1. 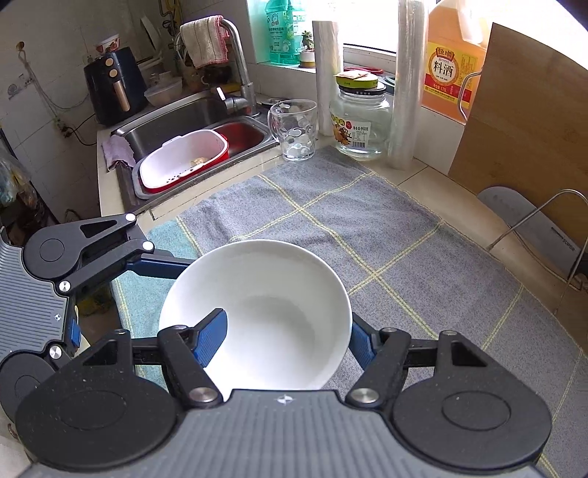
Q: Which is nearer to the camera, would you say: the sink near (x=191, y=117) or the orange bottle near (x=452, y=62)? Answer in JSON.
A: {"estimate": "orange bottle"}
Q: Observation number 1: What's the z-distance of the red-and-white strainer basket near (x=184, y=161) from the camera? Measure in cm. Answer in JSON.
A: {"estimate_cm": 61.6}
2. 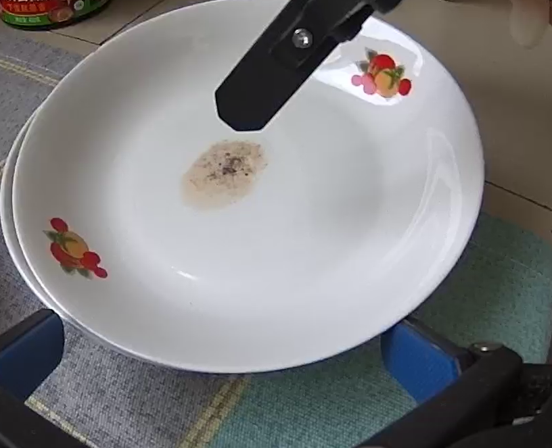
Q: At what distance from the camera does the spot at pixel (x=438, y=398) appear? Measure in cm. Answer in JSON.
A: {"estimate_cm": 7.9}
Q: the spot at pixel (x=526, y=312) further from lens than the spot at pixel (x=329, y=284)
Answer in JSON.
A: {"estimate": true}
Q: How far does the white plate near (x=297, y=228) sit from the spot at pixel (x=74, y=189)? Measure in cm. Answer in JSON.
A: {"estimate_cm": 8.5}
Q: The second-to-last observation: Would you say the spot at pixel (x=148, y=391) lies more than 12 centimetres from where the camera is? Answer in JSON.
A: {"estimate": false}
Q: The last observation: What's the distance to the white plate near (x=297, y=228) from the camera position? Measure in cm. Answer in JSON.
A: {"estimate_cm": 18.5}
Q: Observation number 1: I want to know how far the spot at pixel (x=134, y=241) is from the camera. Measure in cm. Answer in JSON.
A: {"estimate_cm": 15.6}
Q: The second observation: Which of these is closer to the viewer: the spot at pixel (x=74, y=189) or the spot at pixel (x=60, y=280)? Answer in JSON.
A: {"estimate": "spot at pixel (x=60, y=280)"}
